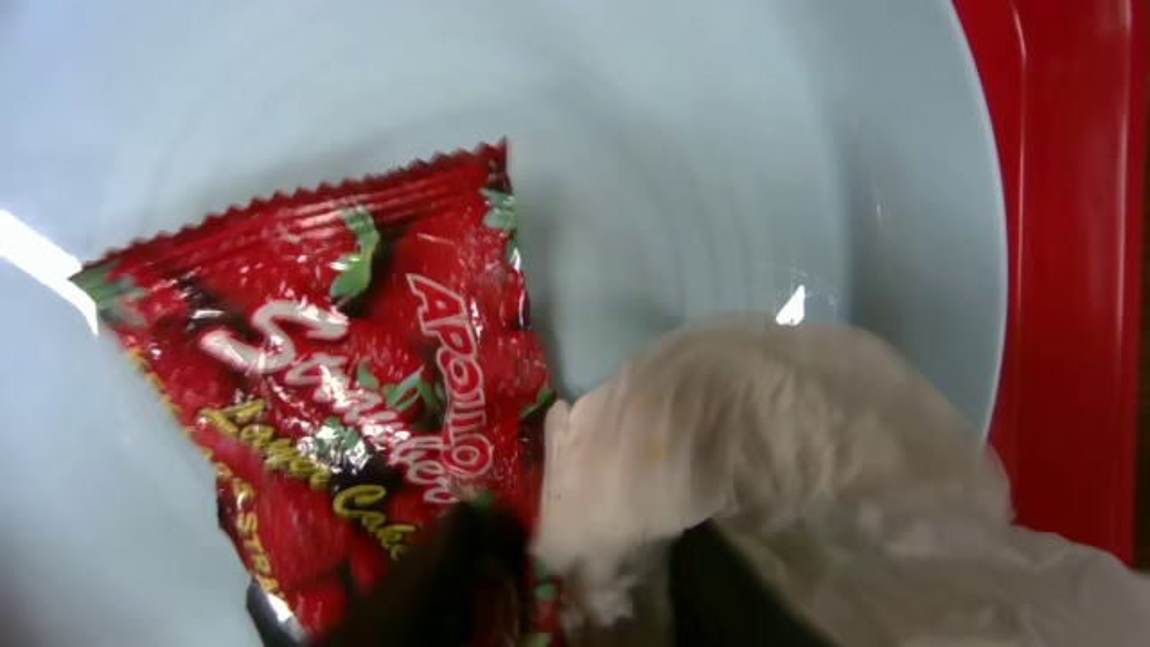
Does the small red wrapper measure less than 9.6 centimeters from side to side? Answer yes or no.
Yes.
